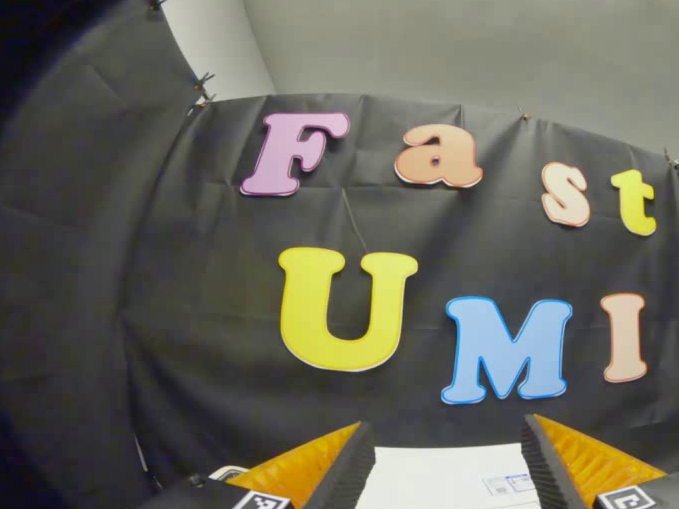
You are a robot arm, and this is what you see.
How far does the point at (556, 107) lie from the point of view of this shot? 1760 mm
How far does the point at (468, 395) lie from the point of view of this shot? 679 mm
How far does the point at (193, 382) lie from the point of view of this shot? 734 mm
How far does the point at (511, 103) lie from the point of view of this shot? 1936 mm
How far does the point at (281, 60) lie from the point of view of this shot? 2121 mm
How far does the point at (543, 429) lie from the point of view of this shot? 100 mm
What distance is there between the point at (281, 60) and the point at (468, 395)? 2747 mm
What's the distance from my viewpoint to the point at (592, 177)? 788 mm
